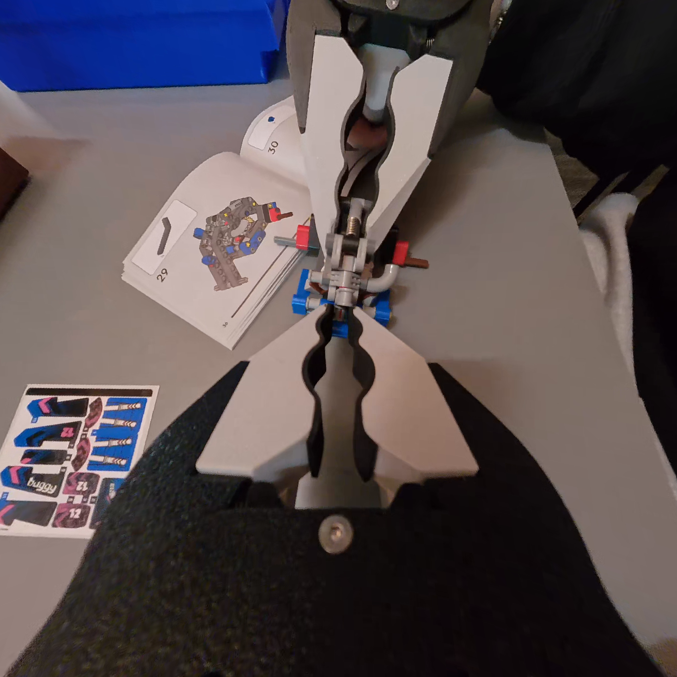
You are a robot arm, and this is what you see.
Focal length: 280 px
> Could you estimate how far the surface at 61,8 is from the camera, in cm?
22.6 cm
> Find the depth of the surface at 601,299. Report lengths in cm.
17.8 cm
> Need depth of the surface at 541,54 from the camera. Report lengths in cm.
18.9 cm
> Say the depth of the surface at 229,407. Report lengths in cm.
7.9 cm
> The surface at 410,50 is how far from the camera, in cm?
13.7 cm
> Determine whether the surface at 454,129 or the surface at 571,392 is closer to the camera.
The surface at 571,392
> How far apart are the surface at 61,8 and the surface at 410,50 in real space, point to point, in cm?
29.6 cm
